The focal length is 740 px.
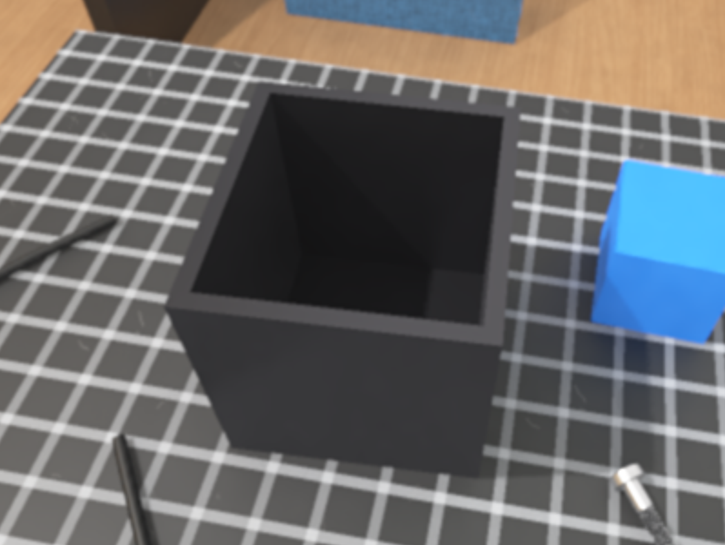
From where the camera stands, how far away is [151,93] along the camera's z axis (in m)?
0.385

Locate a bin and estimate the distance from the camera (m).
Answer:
(358, 244), 0.303 m

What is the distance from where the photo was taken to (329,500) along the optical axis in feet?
0.843

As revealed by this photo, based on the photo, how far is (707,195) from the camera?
265mm

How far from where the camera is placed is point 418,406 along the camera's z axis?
8.64 inches

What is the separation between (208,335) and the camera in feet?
0.676

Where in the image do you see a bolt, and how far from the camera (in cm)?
[642,504], 23.9 cm

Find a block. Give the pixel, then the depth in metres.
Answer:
(669, 251), 0.251 metres

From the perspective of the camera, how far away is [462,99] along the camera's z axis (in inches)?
14.68

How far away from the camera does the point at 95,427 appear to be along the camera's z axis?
0.915 feet

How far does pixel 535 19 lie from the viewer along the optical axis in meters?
1.669
